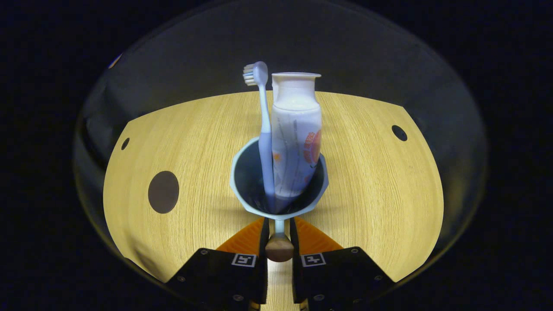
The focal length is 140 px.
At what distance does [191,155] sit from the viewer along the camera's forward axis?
0.23m

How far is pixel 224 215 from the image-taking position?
17.7 centimetres

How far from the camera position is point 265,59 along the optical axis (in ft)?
0.70

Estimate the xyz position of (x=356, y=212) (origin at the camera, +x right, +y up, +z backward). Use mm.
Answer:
(120, -93, -174)

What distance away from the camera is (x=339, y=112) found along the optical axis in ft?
0.92

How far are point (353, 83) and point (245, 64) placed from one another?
10.30 inches

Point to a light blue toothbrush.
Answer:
[263,129]

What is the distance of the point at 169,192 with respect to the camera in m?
0.19

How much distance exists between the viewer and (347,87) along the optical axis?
28.4 centimetres

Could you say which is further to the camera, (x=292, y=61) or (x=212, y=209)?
(x=292, y=61)

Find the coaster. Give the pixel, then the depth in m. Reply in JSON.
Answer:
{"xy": [163, 191], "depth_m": 0.190}

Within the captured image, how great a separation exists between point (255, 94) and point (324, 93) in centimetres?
18.2

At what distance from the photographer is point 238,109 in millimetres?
291

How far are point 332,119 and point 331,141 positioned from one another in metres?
0.07

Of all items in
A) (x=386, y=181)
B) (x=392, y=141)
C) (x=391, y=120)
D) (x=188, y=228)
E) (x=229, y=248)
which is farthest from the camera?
(x=391, y=120)

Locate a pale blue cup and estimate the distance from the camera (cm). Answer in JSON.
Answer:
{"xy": [249, 179], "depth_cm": 15.1}

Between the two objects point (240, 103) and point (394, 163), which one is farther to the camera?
point (240, 103)

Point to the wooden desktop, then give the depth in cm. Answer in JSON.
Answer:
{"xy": [371, 181], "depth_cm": 19.7}

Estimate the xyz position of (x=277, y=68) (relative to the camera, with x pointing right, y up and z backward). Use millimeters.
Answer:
(-1, 226, -243)

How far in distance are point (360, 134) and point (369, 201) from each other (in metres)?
0.15

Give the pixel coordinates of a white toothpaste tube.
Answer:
(296, 142)

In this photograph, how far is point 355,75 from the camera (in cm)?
23.0
